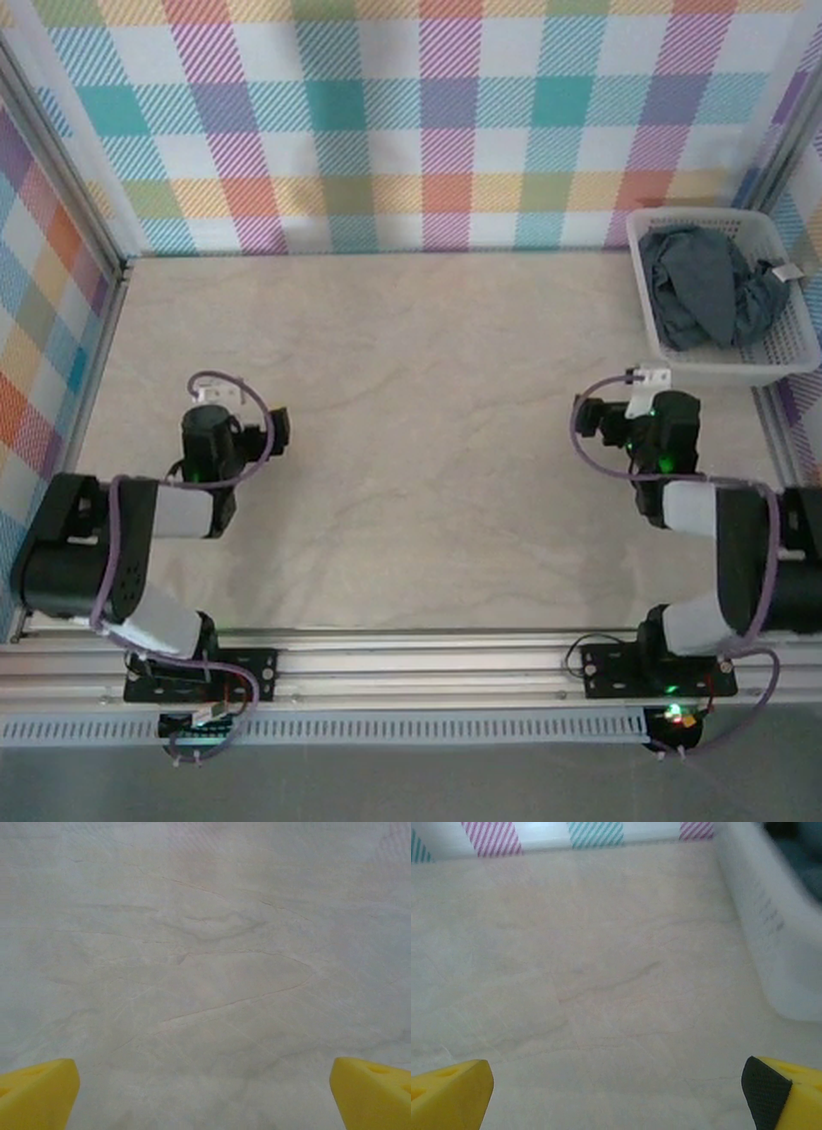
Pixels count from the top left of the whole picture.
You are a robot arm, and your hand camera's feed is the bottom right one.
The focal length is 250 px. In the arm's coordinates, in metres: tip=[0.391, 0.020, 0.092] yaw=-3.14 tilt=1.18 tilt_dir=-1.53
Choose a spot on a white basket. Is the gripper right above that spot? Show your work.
White basket: pixel (778, 932)
Going straight down, the gripper lands at: (629, 1120)
Error right in the image ≈ 0.090 m
Error up in the image ≈ 0.076 m
Image right, in the arm's axes = (cos(yaw), sin(yaw)) = (cos(-3.14), sin(-3.14)) = (-1.000, -0.002)
Image up, in the arm's axes = (-sin(yaw), cos(yaw)) = (0.002, -1.000)
Move = error right * image right + error up * image up = 0.090 * (-1.000, -0.002) + 0.076 * (0.002, -1.000) = (-0.090, -0.076) m
New position = tip + move = (0.391, 0.020) + (-0.090, -0.076) = (0.301, -0.056) m
Length of the move = sqrt((-0.090)^2 + (-0.076)^2) = 0.118 m
Lined up (within 0.02 m)? 0.118 >= 0.02, so no
